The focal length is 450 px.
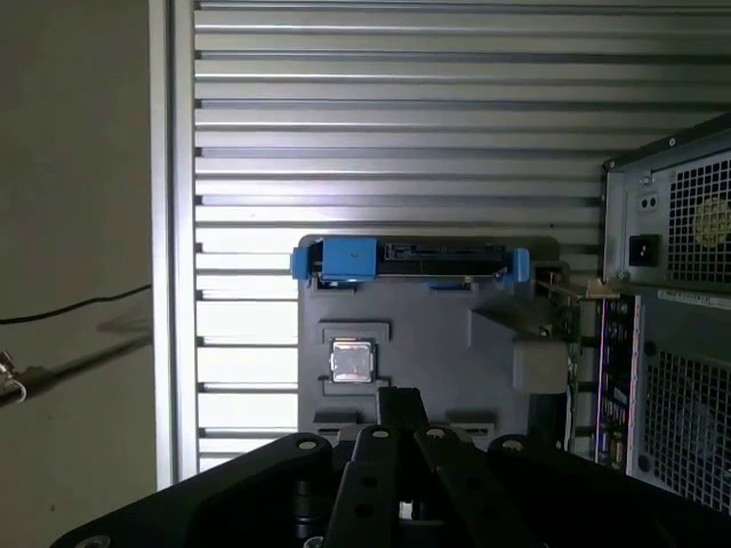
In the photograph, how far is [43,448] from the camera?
47.06 inches

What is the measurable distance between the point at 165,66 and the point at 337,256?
26.6 centimetres

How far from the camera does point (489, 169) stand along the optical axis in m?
0.375

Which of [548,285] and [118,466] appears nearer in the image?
[548,285]

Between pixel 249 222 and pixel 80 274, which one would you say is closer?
pixel 249 222

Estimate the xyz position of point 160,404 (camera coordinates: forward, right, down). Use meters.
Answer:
(0.379, -0.174, 0.106)

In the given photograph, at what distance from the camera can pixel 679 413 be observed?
282 mm

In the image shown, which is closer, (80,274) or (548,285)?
(548,285)

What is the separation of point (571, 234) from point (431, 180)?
5.00 inches

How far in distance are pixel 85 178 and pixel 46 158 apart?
0.115 metres

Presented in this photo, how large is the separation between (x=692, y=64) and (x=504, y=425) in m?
0.339

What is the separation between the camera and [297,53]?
1.211ft

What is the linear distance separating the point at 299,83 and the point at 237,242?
141 millimetres

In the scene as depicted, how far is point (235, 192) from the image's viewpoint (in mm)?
375

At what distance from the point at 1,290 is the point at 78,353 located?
259 millimetres

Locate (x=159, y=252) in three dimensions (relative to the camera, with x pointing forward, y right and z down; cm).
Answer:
(37.4, -17.2, -2.2)

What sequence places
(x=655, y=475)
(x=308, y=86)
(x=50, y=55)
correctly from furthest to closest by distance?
(x=50, y=55) > (x=308, y=86) > (x=655, y=475)

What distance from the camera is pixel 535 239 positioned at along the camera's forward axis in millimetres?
377

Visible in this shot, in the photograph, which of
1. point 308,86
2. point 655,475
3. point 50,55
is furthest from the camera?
point 50,55

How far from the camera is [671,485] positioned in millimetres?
290

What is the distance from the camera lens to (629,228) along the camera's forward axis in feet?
1.173

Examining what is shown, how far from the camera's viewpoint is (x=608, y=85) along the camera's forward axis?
14.65 inches

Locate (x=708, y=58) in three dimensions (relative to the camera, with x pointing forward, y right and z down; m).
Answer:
(0.371, 0.284, -0.183)
